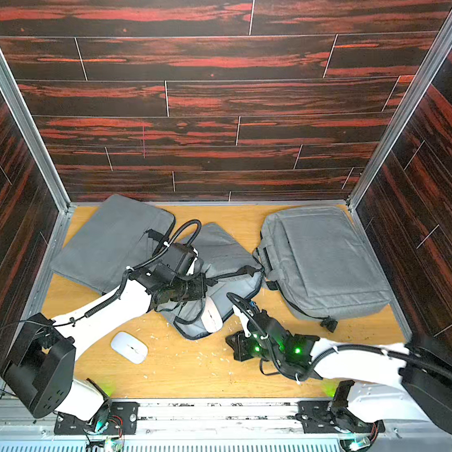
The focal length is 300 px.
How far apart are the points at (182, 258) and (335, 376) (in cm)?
37.6
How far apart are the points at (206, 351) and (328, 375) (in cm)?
36.0
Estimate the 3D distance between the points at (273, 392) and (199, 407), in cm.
19.8
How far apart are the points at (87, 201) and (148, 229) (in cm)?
34.9
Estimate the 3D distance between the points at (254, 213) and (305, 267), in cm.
34.2
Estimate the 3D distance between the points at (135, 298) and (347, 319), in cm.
66.5
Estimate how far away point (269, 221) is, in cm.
109.7
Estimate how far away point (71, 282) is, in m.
0.985
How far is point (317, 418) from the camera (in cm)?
74.1
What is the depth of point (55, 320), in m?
0.467
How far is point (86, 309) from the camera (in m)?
0.504
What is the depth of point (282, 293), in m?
0.930
